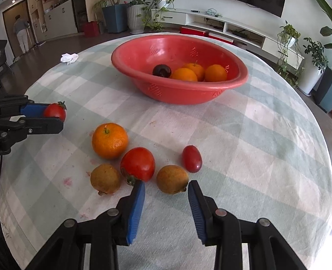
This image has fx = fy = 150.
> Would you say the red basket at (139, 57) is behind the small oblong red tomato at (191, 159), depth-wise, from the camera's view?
Yes.
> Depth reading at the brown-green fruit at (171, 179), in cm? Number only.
11.8
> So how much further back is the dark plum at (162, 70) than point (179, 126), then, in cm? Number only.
4.2
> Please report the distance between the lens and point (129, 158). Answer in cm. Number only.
12.3
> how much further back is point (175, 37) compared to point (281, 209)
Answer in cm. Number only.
13.4
